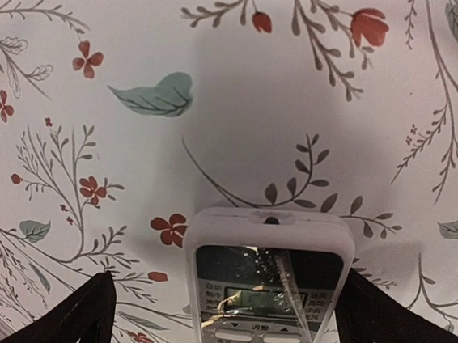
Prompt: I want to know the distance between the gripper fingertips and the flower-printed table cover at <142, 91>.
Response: approximately 7.5 cm

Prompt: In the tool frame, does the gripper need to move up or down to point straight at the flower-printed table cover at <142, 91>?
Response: up

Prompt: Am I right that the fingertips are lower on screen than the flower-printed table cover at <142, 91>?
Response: yes

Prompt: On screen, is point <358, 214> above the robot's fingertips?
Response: yes

